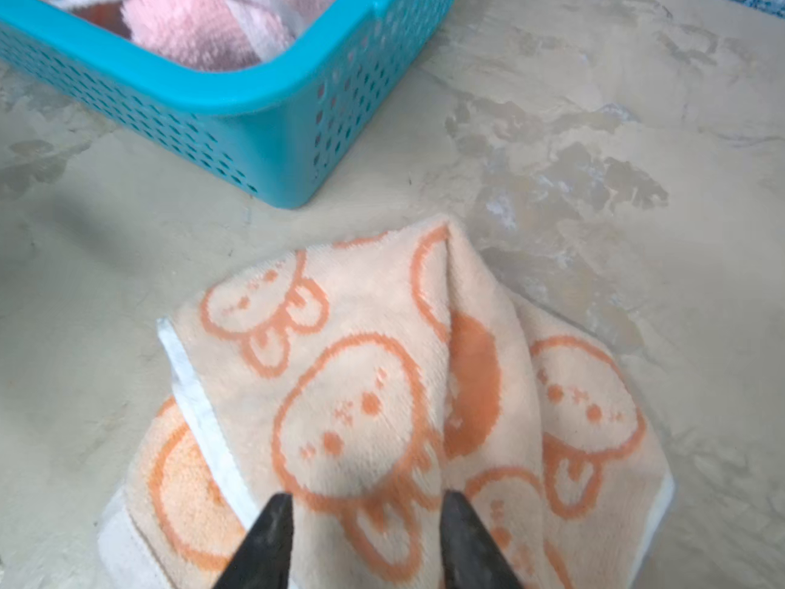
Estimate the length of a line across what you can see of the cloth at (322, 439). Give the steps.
Actual size ~ 19.3 cm
Endpoints: (141, 444), (650, 431)
Size in the image = sqrt((650 - 141)**2 + (444 - 431)**2) = 509 px
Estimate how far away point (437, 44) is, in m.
0.279
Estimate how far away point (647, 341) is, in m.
0.190
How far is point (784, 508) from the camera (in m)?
0.160
